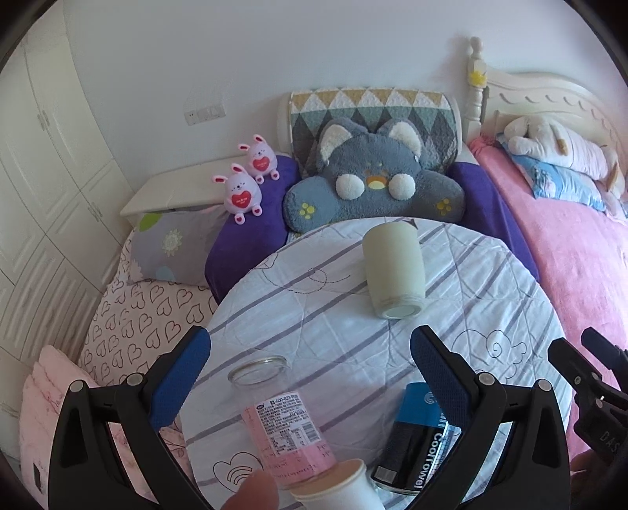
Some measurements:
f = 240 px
Question: Check if point (x=141, y=115) is closer to camera than point (x=223, y=352). Return a boolean.
Answer: False

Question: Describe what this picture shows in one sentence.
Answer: Black gripper jaws reach toward a round surface covered in white striped quilted fabric holding a few cups and containers, with plush toys and beds in the bedroom behind it.

Question: Can you tell how far the pink label located at (x=276, y=408) is from the camera? (in metres) Number only.
Answer: 0.183

Question: I want to know how far the pale cream cup located at (x=393, y=271) is from the camera. (in metres) Number only.
Answer: 0.263

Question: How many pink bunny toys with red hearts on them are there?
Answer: There are two pink bunny toys.

Question: What is the depth value of the striped white cloth located at (x=322, y=313)? (in metres) Number only.
Answer: 0.307

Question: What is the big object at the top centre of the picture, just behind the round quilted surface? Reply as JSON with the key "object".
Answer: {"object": "grey plush animal cushion"}

